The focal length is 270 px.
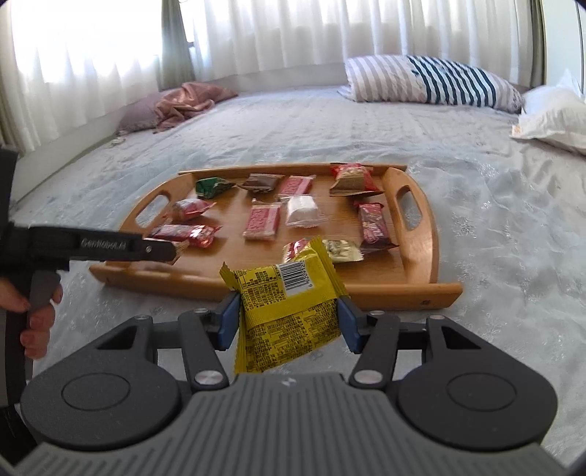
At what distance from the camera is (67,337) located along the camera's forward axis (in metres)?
0.20

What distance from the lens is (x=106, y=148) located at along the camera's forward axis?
0.95m

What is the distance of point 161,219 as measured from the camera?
34.4 cm

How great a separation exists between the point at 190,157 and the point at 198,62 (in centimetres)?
140.2

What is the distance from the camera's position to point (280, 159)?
1.567 ft

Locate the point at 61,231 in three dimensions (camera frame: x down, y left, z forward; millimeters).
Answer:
(-1, 137, 121)

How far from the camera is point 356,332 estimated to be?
9.2 centimetres

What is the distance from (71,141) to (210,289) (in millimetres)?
1229

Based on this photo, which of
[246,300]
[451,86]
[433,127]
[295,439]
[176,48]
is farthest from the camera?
[176,48]

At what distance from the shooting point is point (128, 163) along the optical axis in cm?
64.4

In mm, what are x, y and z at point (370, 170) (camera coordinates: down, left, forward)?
(-91, -114, 372)

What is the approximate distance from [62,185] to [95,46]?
0.79m

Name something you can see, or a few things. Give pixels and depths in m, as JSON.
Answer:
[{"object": "tray", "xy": [421, 226], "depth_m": 0.244}, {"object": "yellow snack packet", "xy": [289, 311], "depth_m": 0.132}]

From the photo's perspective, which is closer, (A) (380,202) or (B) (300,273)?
(B) (300,273)

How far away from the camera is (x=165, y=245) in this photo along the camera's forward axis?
0.21 m

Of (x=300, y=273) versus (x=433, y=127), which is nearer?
(x=300, y=273)

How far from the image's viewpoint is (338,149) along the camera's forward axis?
1.591ft

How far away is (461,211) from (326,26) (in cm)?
147.7
